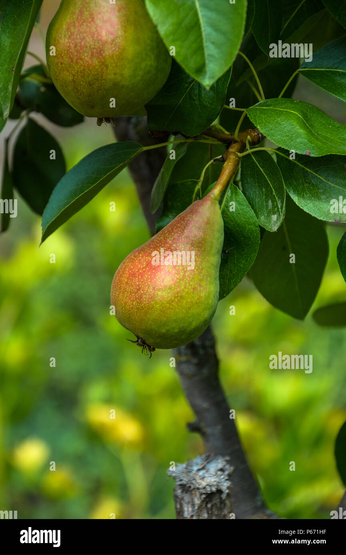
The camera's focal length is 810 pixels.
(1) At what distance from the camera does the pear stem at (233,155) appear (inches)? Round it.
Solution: about 16 in
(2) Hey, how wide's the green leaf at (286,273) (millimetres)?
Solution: about 43 mm
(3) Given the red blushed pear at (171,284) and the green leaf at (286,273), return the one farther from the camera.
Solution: the green leaf
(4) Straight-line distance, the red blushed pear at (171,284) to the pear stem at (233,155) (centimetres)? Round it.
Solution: about 8 cm
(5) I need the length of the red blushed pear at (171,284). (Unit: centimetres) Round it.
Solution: about 9 cm
